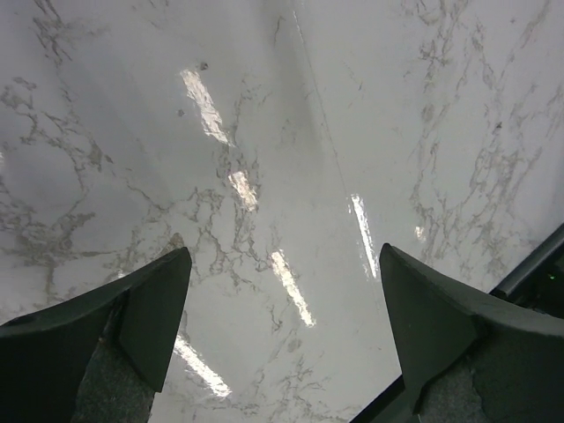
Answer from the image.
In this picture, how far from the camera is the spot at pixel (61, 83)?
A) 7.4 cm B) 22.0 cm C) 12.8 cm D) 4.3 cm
C

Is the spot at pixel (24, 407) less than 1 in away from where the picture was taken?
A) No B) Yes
A

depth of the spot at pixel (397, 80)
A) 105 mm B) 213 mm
B

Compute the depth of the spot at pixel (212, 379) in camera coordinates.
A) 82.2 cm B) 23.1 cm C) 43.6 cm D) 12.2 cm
B

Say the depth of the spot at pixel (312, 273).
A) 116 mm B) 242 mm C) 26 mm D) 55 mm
B

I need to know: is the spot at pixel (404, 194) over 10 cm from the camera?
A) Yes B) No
A

